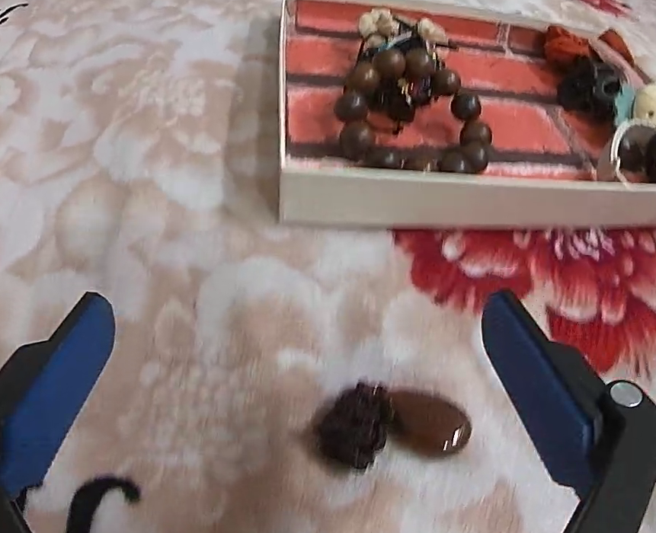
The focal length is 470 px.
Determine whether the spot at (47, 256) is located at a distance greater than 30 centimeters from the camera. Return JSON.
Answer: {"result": false}
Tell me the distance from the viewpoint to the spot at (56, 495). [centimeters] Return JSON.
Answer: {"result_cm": 14}
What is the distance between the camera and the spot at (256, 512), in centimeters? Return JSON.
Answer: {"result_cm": 15}
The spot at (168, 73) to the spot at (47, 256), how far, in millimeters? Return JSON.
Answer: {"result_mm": 164}
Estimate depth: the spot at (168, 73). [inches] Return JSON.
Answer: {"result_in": 11}
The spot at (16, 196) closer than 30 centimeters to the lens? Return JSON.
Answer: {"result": true}
